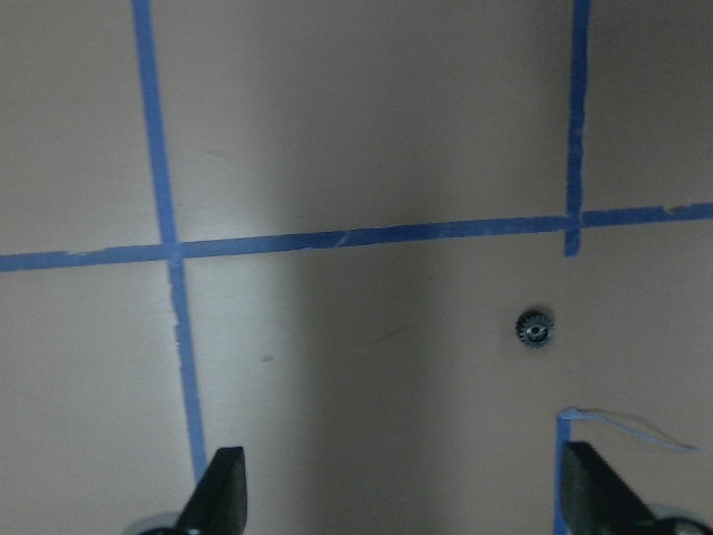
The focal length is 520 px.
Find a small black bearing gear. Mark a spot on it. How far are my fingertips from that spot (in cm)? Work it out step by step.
Where the fingertips would meet: pixel (399, 455), depth ≈ 16.0 cm
Small black bearing gear: pixel (536, 326), depth ≈ 32.3 cm
Ahead = object depth - fingertip depth = 32.3 - 16.0 = 16.3 cm
Right of the fingertips ≈ 9.8 cm
Down from the fingertips ≈ -2.2 cm
Total distance = √(ahead² + right² + down²) = √(16.3² + 9.8² + (-2.2)²) = 19.1 cm
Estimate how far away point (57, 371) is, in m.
0.33
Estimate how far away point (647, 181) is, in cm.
30.9
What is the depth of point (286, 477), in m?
0.35
